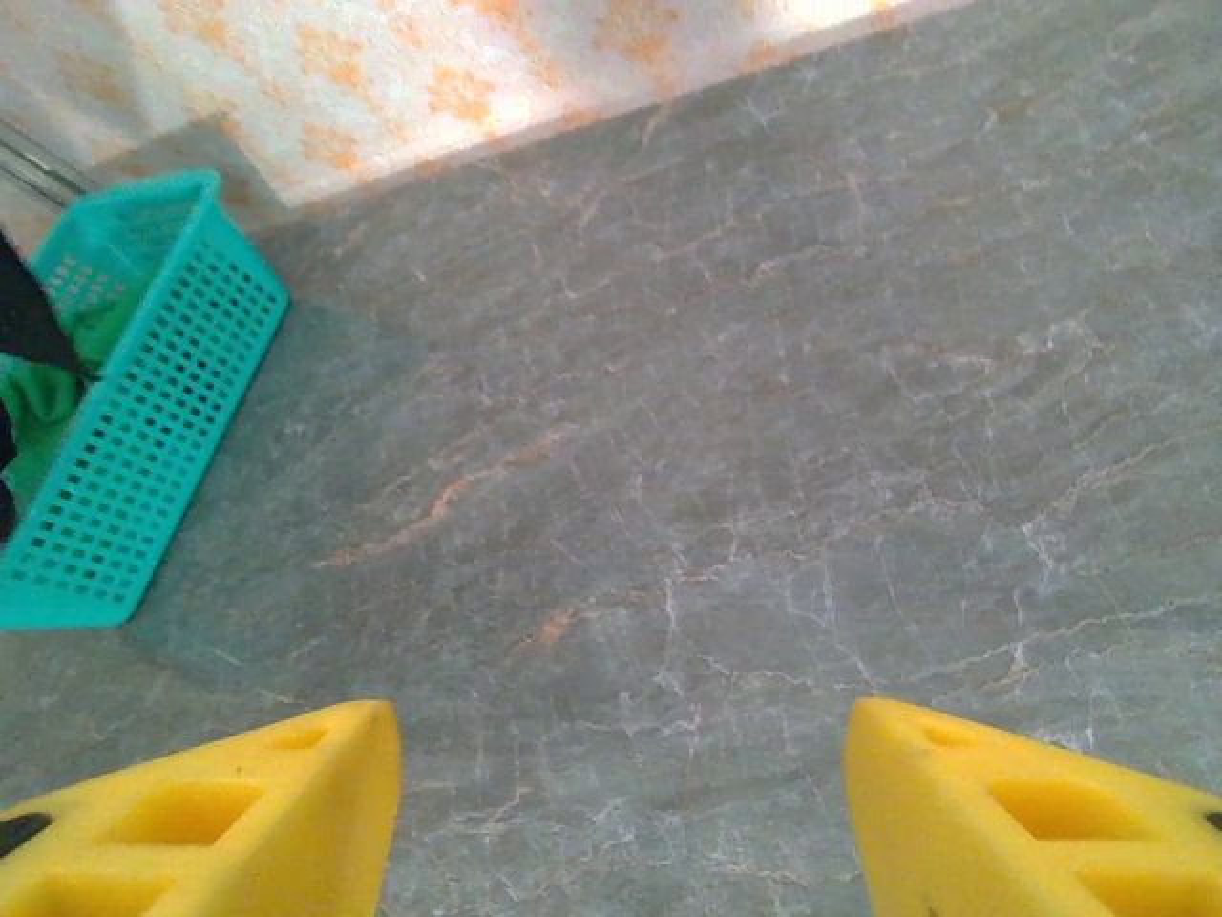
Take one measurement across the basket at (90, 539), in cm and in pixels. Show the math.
True span: about 32.2 cm
Edges: (124, 619), (170, 176)
Span in pixels = sqrt((170 - 124)^2 + (619 - 176)^2) = 445 px
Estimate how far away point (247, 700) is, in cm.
43.5
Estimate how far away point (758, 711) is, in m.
0.292
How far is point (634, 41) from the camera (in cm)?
47.1
